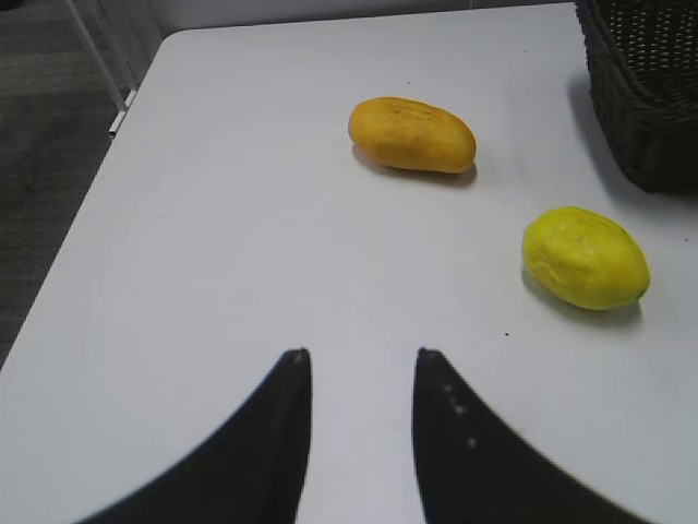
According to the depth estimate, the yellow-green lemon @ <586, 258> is 0.325 m from the camera.
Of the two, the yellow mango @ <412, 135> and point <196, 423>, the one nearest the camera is point <196, 423>.
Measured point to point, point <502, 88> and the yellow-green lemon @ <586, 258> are 0.243 m apart.
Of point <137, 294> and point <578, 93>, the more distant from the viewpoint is point <578, 93>.
